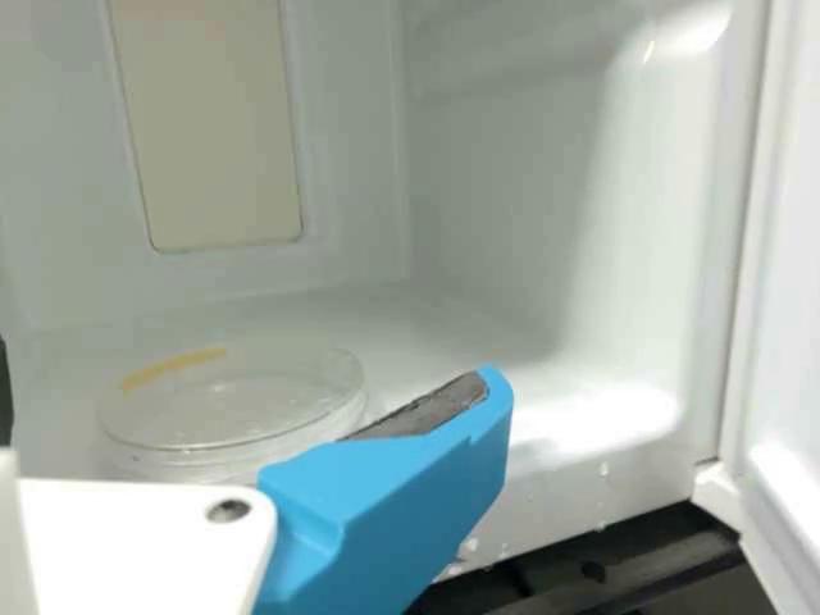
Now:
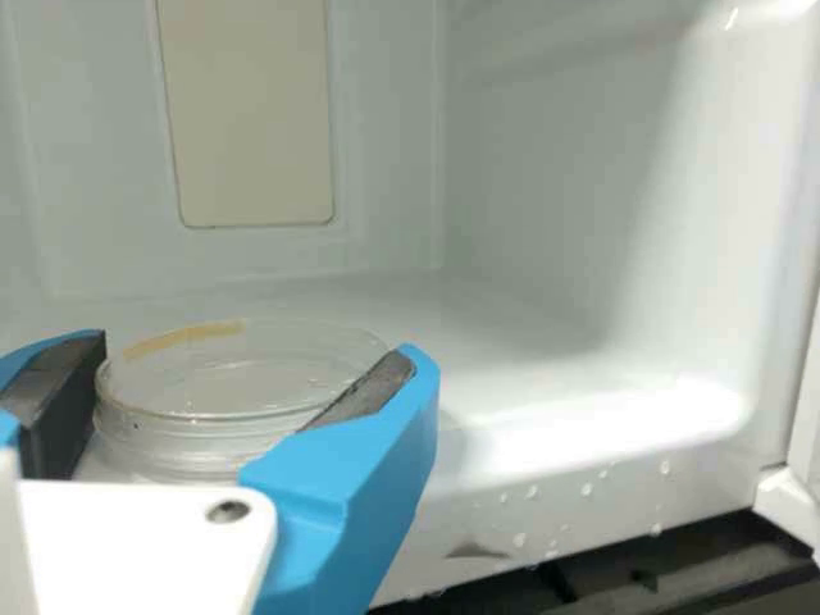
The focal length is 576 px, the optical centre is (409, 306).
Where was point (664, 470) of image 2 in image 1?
[603, 472]
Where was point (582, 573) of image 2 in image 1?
[535, 568]
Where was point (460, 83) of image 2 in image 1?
[418, 100]
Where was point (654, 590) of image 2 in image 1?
[603, 580]
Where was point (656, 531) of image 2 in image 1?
[601, 526]
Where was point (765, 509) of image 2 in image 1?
[702, 500]
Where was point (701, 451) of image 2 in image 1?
[639, 451]
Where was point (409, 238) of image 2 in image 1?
[377, 250]
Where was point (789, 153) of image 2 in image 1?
[704, 176]
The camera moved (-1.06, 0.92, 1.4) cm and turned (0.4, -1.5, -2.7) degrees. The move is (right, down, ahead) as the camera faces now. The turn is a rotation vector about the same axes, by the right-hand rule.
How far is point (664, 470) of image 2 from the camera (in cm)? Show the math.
Match in image 1: (603, 472)
Lens distortion: small
With the camera's turn undone = (603, 472) rotated by (-0.4, 1.5, 2.7) degrees = (612, 487)
Shift in x = 612 − 664 = -52 px
Pixels from centre = 612 − 409 = 203 px
Depth = (focal length × move right − pixels from centre × move ahead) ÷ shift = (576 × (-1.06) − 203 × 1.4) ÷ (-52) = (-610.56 − 284.2) ÷ (-52) = -894.76 ÷ (-52) = 17.2 cm
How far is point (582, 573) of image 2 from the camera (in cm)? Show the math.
Match in image 1: (535, 568)
Lens distortion: small
With the camera's turn undone = (535, 568) rotated by (-0.4, 1.5, 2.7) degrees = (539, 580)
Shift in x = 539 − 582 = -43 px
Pixels from centre = 539 − 409 = 130 px
Depth = (focal length × move right − pixels from centre × move ahead) ÷ shift = (576 × (-1.06) − 130 × 1.4) ÷ (-43) = (-610.56 − 182) ÷ (-43) = -792.56 ÷ (-43) = 18.4 cm
